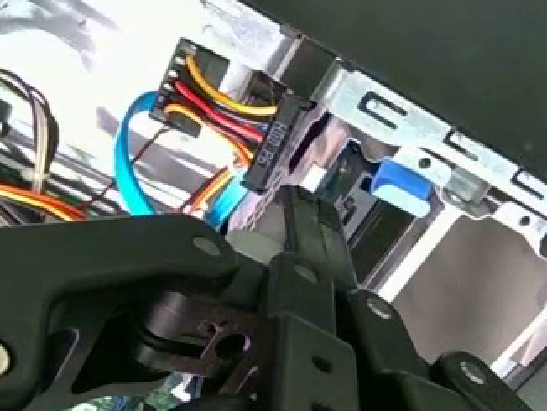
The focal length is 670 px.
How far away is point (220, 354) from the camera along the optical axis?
114 mm

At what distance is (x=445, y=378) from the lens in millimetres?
118

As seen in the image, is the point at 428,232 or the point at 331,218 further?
the point at 428,232

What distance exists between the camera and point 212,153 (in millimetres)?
349

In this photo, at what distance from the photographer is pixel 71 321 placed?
92 mm

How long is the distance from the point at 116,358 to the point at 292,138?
77mm

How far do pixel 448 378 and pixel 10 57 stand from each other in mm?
281

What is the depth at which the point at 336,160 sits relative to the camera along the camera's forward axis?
19.7cm

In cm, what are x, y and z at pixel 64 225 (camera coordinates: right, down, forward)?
(-3.1, 0.3, 9.8)

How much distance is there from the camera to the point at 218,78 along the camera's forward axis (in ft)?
0.605

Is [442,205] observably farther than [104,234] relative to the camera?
Yes

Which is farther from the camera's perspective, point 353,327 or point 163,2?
point 163,2

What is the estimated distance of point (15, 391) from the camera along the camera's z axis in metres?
0.067

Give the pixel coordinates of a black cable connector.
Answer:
(274, 146)

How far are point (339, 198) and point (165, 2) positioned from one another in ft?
0.249

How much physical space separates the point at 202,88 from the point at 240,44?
0.021 meters

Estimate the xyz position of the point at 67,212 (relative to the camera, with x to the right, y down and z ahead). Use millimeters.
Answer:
(-82, 3, 263)

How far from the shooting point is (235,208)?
0.279 metres
